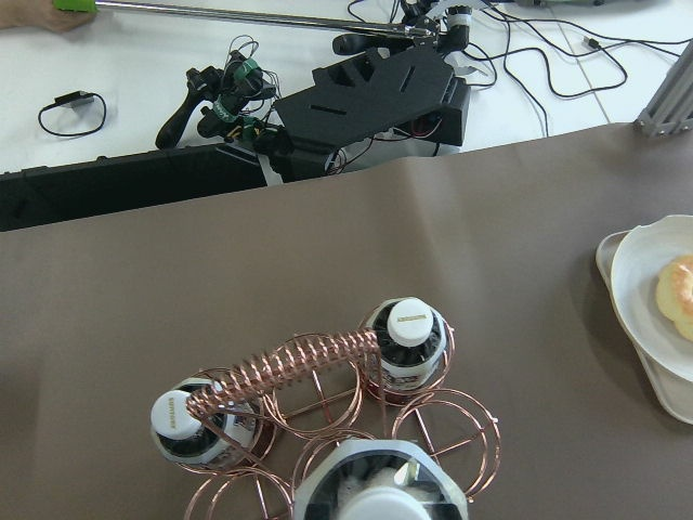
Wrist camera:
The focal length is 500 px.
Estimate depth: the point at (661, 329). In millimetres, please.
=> 537
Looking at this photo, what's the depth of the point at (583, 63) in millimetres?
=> 862
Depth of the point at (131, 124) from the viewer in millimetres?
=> 863
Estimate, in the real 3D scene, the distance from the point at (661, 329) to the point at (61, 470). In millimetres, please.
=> 650
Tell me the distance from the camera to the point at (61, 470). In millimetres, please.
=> 522
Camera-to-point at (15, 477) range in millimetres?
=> 522
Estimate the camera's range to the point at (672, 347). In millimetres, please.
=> 529
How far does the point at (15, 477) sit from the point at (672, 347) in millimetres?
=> 702
